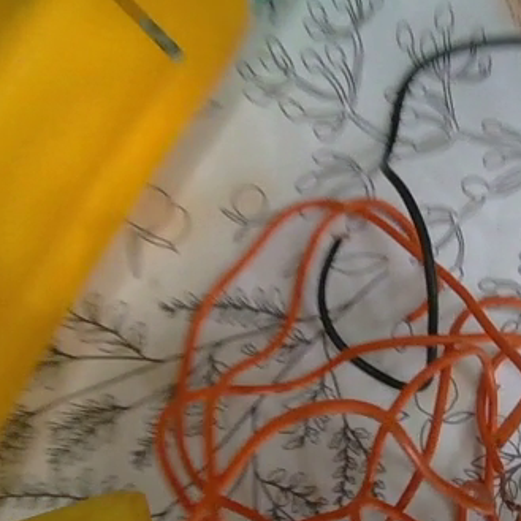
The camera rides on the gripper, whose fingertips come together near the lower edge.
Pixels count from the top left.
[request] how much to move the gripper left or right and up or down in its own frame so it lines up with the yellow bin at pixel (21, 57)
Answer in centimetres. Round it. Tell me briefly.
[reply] It's 4 cm left and 6 cm up.
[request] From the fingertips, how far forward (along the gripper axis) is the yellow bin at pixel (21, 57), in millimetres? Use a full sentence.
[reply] The fingertips would draw level with the yellow bin at pixel (21, 57) after a forward move of 17 mm.
